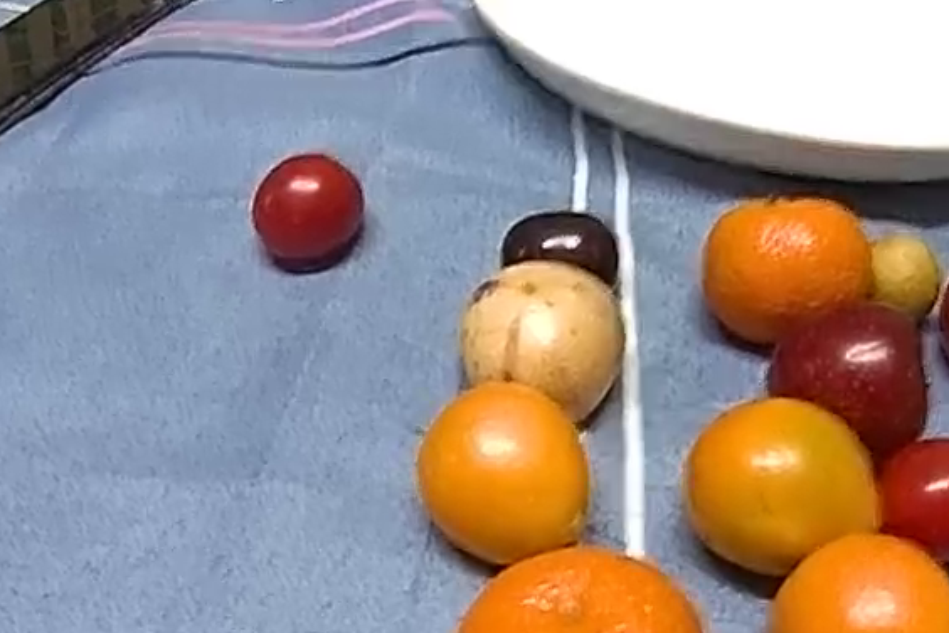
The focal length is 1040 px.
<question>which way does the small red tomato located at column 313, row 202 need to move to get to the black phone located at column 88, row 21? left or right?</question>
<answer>left</answer>
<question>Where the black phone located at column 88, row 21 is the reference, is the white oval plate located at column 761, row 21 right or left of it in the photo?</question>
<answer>right</answer>
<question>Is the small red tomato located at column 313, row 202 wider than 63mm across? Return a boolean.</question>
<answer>False</answer>
